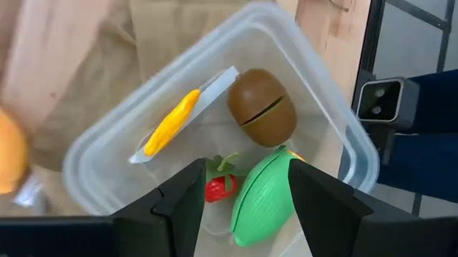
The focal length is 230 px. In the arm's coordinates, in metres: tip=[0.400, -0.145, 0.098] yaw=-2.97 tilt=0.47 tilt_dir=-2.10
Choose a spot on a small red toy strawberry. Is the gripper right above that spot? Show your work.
Small red toy strawberry: pixel (222, 171)
Where the gripper would land: (205, 152)
Gap right in the image ~ 0.011 m
Gap up in the image ~ -0.015 m
Image right, in the arm's axes = (cos(yaw), sin(yaw)) = (cos(-2.97), sin(-2.97)) = (-0.985, -0.171)
Image up, in the arm's axes = (-sin(yaw), cos(yaw)) = (0.171, -0.985)
Move = gap right * image right + gap up * image up = 0.011 * (-0.985, -0.171) + (-0.015) * (0.171, -0.985) = (-0.013, 0.013) m
Goal = tip + move = (0.400, -0.145) + (-0.013, 0.013) = (0.387, -0.132) m
Distance to move = sqrt((-0.013)**2 + 0.013**2) = 0.018 m
Lined up (within 0.02 m)? 0.018 < 0.02, so yes
